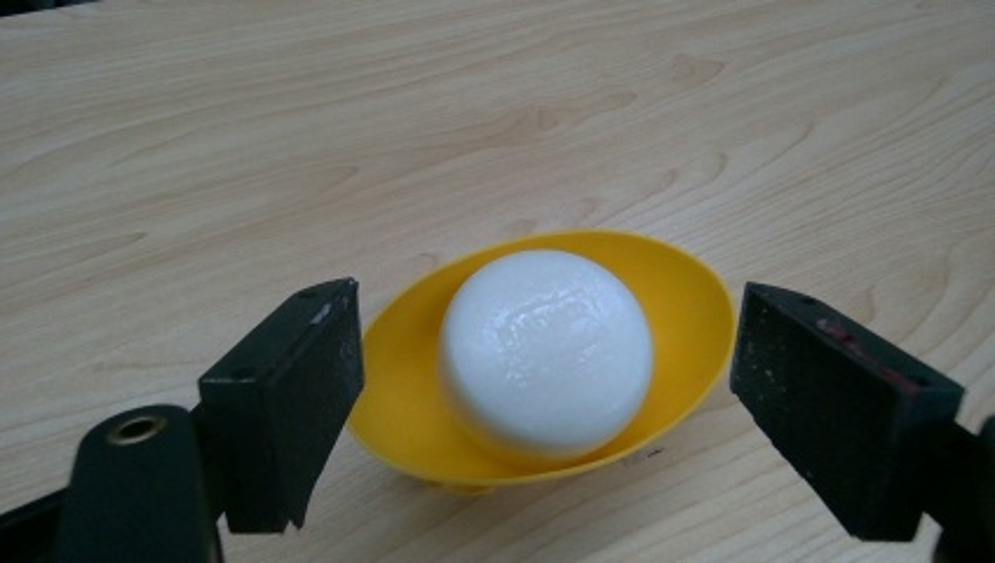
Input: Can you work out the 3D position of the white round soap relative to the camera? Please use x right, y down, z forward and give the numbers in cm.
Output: [1.4, 1.7, 14.7]
